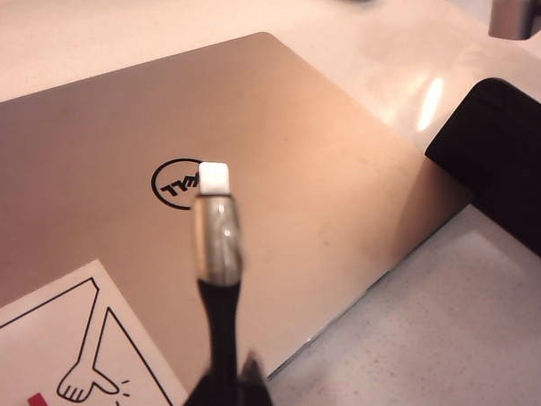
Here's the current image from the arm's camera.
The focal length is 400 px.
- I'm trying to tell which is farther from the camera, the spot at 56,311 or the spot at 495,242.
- the spot at 495,242
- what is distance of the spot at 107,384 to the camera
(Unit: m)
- 0.166 meters
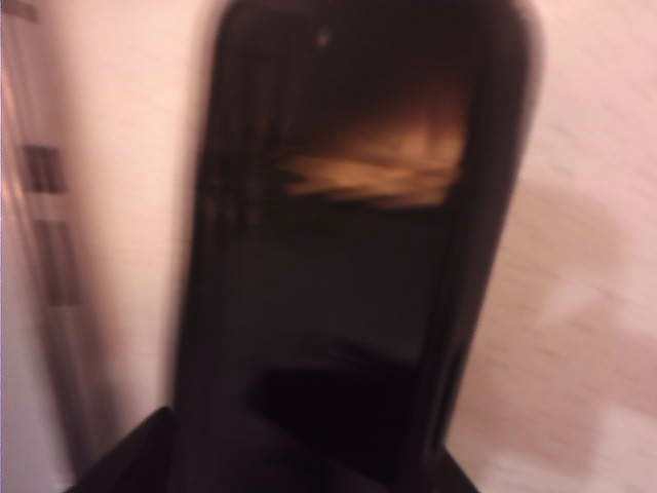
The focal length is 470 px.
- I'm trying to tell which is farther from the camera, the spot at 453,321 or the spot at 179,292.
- the spot at 179,292
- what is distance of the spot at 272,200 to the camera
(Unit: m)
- 0.108 meters
